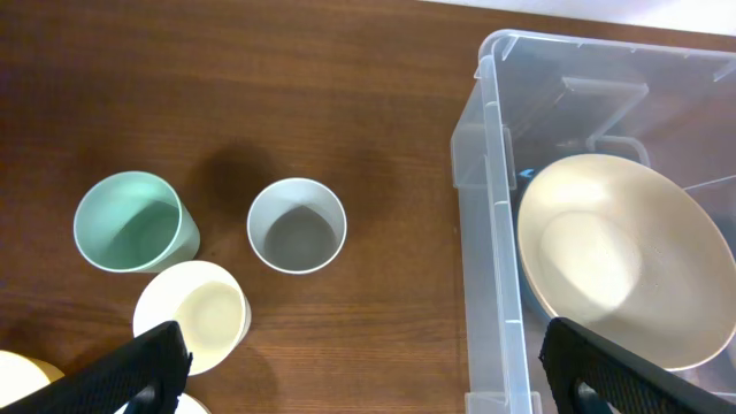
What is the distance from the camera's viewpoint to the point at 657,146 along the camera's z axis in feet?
1.40

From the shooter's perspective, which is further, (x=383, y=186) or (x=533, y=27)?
(x=533, y=27)

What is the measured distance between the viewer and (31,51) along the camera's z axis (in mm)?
406

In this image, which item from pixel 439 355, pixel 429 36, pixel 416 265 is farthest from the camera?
pixel 429 36

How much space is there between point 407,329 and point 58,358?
0.31m

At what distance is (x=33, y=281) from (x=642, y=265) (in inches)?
22.61

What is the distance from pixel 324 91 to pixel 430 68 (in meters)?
0.13

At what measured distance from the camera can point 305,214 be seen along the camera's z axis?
0.37 metres

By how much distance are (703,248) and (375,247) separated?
30.4 centimetres

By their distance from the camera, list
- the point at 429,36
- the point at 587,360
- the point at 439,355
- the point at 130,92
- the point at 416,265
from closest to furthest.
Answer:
1. the point at 587,360
2. the point at 439,355
3. the point at 416,265
4. the point at 130,92
5. the point at 429,36

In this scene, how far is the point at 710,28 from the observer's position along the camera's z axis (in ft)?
1.71

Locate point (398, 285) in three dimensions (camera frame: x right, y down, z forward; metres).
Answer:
(0.029, 0.077, 0.369)

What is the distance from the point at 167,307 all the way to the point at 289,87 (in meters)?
0.26

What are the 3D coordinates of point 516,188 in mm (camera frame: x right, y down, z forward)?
(164, -22, 413)

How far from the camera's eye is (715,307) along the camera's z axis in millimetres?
321

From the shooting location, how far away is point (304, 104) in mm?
422

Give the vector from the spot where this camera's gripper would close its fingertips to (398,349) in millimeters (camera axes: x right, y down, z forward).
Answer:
(29, 99, 256)

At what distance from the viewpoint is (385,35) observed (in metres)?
0.47

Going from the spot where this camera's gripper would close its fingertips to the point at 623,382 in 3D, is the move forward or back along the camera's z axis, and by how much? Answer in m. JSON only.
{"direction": "back", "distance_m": 0.028}

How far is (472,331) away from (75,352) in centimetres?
35.2

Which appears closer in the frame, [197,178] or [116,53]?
[197,178]

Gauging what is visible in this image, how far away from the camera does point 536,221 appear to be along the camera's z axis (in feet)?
1.25

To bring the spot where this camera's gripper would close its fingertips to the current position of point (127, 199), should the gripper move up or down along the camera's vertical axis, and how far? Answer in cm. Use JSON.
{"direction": "up", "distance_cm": 4.1}

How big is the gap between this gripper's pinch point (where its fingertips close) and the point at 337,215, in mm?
226

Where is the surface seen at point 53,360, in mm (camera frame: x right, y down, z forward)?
(-270, 131, 317)

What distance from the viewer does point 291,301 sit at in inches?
13.92
